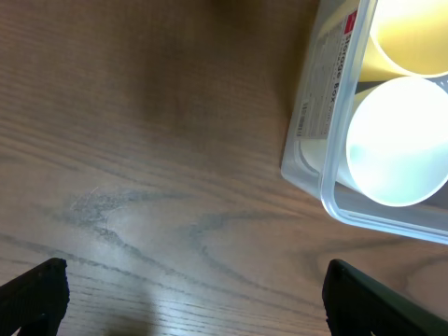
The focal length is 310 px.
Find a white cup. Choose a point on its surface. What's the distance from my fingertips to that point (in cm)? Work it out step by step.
Where the fingertips would meet: pixel (189, 279), depth ≈ 9.5 cm
White cup: pixel (403, 140), depth ≈ 18.9 cm
Forward = object depth - fingertip depth = 18.9 - 9.5 = 9.4 cm
Right of the fingertips ≈ 13.3 cm
Down from the fingertips ≈ -5.3 cm
Distance = √(forward² + right² + down²) = √(9.4² + 13.3² + (-5.3)²) = 17.1 cm
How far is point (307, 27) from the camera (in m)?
0.26
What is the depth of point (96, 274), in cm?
26.2
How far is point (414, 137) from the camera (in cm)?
18.7
